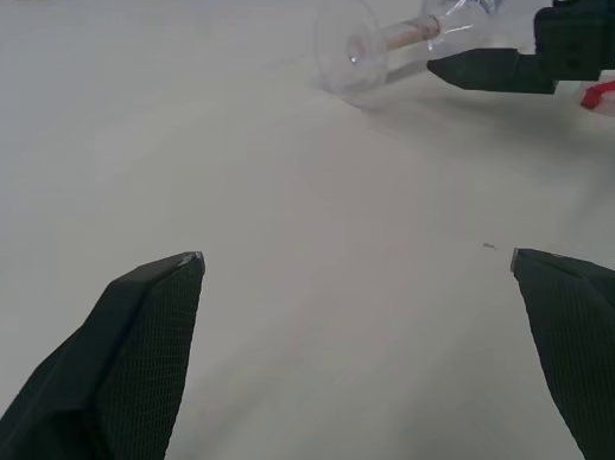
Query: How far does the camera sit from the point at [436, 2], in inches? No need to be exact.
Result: 12 inches.
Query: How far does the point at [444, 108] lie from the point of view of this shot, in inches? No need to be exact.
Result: 11 inches.
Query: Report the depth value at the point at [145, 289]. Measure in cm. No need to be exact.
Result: 8 centimetres.
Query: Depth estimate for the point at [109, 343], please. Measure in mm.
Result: 66 millimetres.
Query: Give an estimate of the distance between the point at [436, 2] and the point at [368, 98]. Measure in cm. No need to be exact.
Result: 9 centimetres.
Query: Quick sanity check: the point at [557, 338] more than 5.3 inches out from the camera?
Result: Nope.
